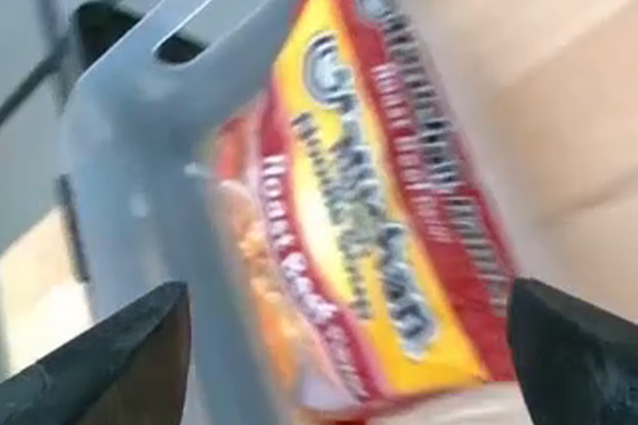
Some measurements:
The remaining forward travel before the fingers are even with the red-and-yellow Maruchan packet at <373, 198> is 7.6 centimetres.
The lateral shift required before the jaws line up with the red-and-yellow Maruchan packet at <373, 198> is 1.2 centimetres right.
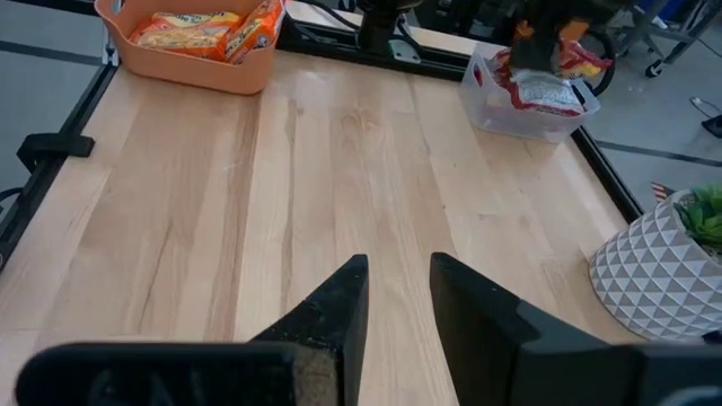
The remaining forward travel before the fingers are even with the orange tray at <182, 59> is 37.9 centimetres.
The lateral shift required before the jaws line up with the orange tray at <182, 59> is 23.0 centimetres left.
